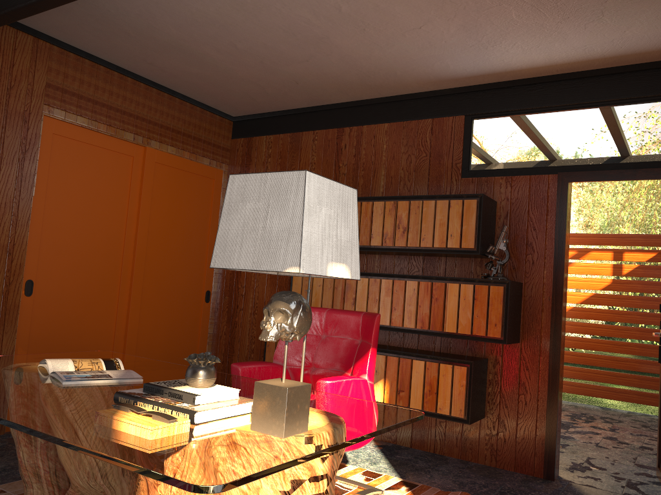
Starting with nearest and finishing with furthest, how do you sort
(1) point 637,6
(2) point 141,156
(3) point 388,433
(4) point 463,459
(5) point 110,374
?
(5) point 110,374
(1) point 637,6
(4) point 463,459
(3) point 388,433
(2) point 141,156

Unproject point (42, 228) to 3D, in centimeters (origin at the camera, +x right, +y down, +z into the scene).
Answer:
(-192, -13, 383)

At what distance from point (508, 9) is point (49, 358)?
2.87m

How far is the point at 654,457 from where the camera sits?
14.0 ft

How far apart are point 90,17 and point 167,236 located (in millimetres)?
1798

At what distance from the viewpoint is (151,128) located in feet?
14.7

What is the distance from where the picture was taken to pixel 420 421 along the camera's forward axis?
401 centimetres

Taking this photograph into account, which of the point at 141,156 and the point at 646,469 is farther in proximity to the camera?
the point at 141,156

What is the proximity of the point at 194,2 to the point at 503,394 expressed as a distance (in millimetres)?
3028

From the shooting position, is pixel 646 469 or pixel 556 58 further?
pixel 646 469

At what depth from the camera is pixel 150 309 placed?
4.56 metres

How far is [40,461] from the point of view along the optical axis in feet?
7.15

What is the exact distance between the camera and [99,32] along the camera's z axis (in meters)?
3.64

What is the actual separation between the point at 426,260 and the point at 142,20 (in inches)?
95.5

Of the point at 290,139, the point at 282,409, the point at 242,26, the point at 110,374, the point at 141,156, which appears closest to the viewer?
the point at 282,409

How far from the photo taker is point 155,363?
110 inches

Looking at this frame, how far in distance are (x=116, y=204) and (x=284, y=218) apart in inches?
125

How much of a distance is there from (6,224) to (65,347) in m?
0.95

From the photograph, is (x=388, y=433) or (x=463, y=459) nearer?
(x=463, y=459)

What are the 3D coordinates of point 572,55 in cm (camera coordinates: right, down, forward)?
(146, -116, 345)

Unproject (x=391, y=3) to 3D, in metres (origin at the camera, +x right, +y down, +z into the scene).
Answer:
(0.32, -1.28, 3.00)

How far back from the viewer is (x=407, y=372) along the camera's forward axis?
3.76 metres

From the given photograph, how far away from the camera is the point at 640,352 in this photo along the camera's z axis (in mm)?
6163
